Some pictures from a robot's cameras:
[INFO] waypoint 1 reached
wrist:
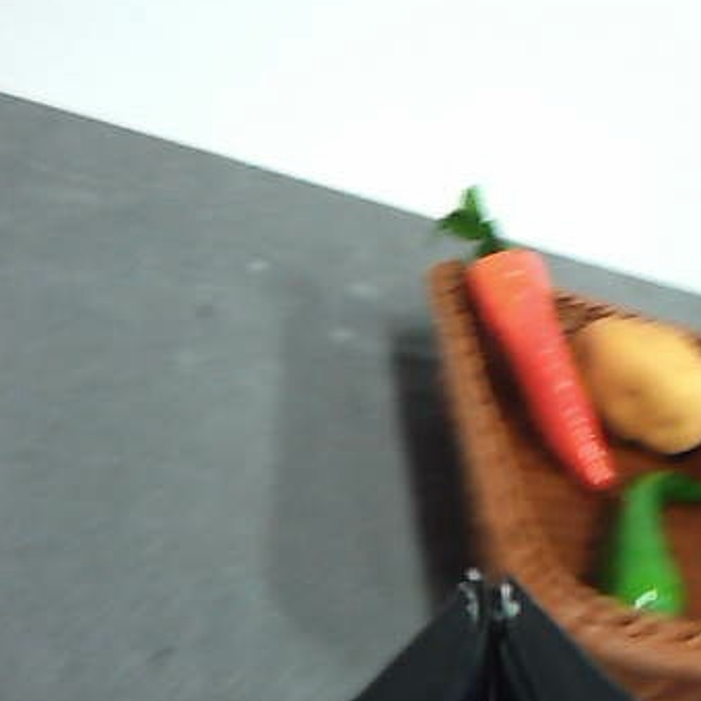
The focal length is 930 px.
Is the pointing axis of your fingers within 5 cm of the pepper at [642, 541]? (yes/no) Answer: No.
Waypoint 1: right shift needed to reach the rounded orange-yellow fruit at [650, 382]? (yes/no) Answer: Yes.
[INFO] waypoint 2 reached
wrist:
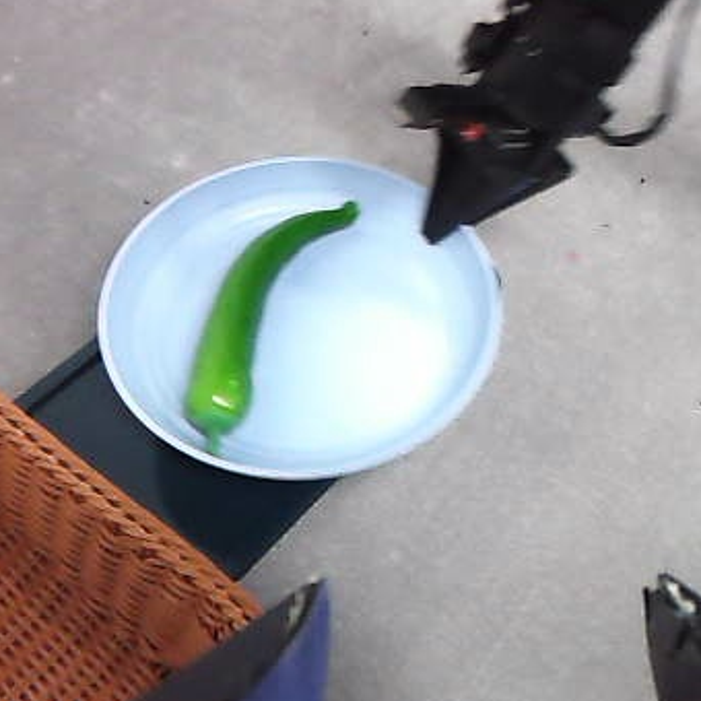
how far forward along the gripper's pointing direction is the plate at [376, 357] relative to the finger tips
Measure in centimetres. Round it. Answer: ~42 cm.
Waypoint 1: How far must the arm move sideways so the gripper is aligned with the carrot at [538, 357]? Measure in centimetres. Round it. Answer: 2 cm right.
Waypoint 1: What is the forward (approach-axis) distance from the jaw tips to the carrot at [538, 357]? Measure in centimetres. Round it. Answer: ~34 cm.
